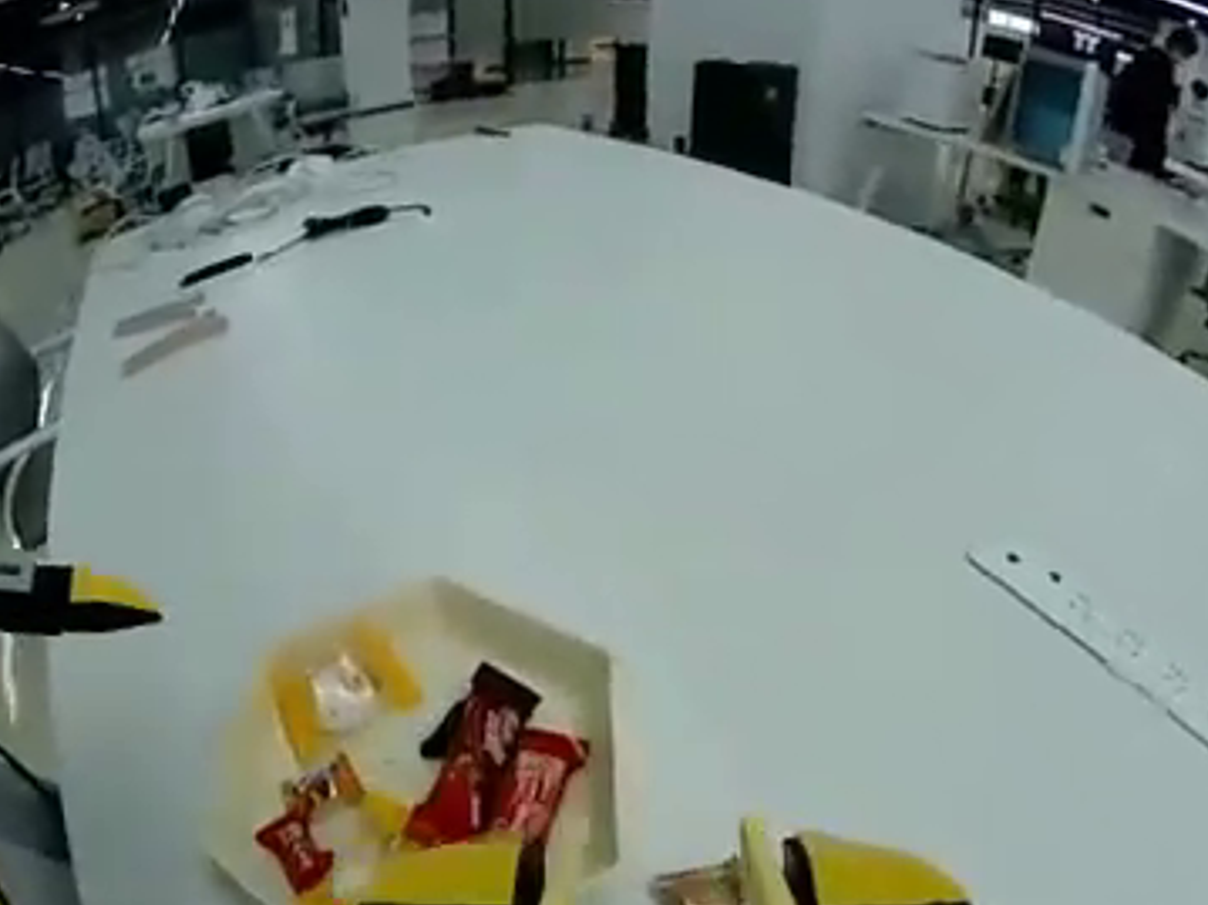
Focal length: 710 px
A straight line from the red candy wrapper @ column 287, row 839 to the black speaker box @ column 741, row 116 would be 2824 millimeters long.
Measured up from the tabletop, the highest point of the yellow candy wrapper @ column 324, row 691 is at 29 millimeters.
